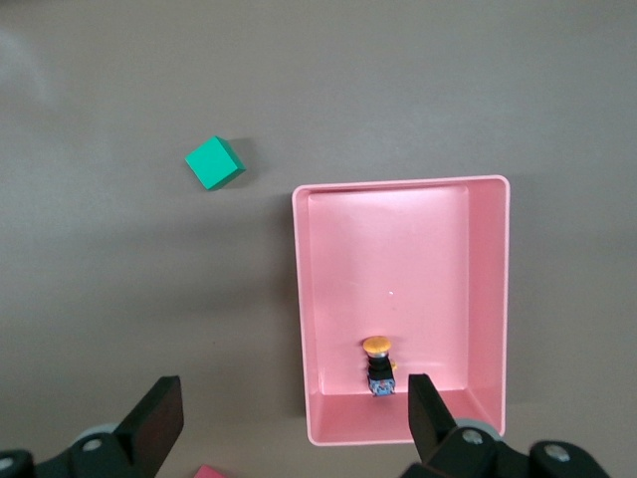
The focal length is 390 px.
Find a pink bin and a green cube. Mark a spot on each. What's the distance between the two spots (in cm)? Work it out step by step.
Pink bin: pixel (403, 259), depth ≈ 53.7 cm
Green cube: pixel (213, 161), depth ≈ 48.0 cm
Difference across the image ≈ 27.9 cm
Depth difference = 53.7 - 48.0 = 5.7 cm
Distance = √(difference across the image² + depth difference²) = √(27.9² + 5.7²) = 28.5 cm
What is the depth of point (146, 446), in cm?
11.9
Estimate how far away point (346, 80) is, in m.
0.505
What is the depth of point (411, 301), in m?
0.546
